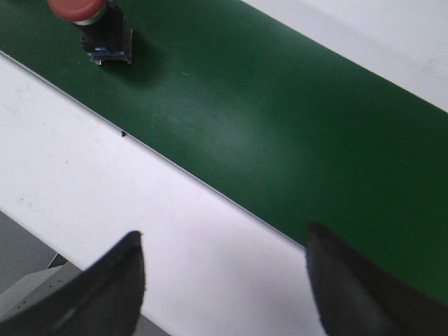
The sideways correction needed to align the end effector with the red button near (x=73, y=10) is 10 cm left.
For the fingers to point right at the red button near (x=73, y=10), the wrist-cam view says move up.
